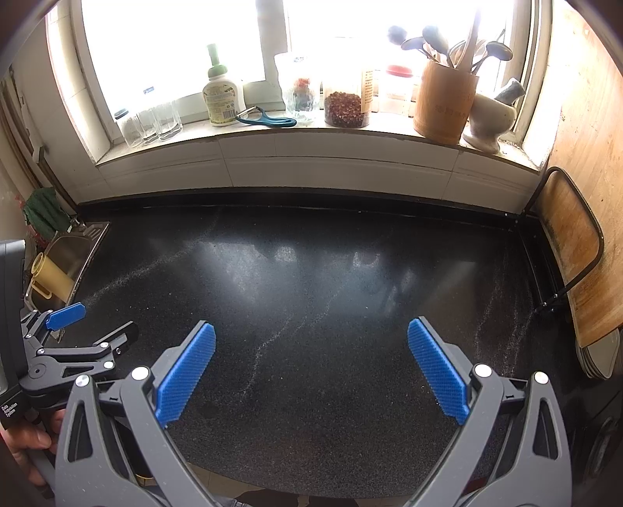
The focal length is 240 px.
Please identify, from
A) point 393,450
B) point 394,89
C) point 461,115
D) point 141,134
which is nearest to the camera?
point 393,450

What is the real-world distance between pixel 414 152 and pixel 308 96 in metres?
0.205

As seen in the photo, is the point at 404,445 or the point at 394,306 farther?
the point at 394,306

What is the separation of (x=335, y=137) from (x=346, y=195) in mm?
125

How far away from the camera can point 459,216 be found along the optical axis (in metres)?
0.439

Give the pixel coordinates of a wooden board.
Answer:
(576, 249)

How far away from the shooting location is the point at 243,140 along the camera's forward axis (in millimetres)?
386

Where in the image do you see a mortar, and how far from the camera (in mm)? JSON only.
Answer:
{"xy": [489, 117], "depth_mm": 265}

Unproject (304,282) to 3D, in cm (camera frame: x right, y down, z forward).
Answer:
(-1.3, 4.4, 39.0)

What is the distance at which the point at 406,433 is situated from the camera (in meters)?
0.243

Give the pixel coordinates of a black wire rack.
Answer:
(599,241)

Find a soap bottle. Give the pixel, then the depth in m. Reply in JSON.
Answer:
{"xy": [222, 97], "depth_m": 0.342}

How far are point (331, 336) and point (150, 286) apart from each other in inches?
14.36

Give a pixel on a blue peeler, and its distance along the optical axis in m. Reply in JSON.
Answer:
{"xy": [268, 119], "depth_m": 0.375}

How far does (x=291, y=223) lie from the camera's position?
0.465m

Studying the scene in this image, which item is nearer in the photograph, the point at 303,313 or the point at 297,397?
the point at 297,397

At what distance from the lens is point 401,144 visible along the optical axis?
1.162 ft

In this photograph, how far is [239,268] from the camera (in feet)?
1.352

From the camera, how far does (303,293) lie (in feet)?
1.244

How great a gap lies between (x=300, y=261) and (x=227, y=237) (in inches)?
6.31

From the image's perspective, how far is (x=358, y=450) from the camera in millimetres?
237

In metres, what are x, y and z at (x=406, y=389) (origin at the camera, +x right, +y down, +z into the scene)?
(0.134, 0.190, 0.281)

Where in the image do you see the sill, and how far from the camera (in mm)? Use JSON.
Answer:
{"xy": [296, 129], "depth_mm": 362}
